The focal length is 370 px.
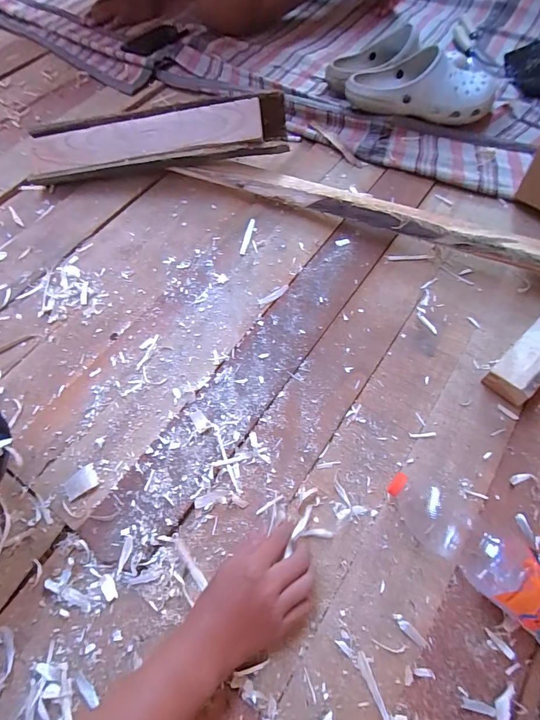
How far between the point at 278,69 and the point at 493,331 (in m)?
0.711

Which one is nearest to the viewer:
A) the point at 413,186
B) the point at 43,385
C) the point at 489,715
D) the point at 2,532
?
the point at 489,715

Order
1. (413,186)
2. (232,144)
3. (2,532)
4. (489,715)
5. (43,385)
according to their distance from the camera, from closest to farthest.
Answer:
1. (489,715)
2. (2,532)
3. (43,385)
4. (232,144)
5. (413,186)

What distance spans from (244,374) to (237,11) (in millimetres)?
972

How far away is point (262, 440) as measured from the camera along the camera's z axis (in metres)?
0.457

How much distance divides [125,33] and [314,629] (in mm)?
1193

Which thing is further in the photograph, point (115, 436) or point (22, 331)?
point (22, 331)

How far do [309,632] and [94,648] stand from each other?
0.214 metres

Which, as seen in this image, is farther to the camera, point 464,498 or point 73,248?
point 73,248

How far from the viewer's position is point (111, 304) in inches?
21.36

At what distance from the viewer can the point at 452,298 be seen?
1.766 feet

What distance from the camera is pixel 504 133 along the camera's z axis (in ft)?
2.230

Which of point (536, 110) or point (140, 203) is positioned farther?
point (536, 110)

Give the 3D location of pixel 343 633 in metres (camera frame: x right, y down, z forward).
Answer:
(0.074, 0.273, 0.367)

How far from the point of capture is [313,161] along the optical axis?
66.9 centimetres

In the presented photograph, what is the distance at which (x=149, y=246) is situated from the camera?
59.2cm

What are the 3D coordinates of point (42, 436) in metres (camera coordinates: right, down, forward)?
(-0.282, 0.095, 0.458)

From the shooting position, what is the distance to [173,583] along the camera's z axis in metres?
0.393

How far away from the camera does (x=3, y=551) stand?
0.405 meters

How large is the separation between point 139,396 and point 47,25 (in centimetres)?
94.4

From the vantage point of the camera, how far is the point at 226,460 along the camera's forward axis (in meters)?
0.443

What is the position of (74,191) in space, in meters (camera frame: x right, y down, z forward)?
(-0.337, -0.292, 0.633)

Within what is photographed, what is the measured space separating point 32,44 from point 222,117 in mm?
605
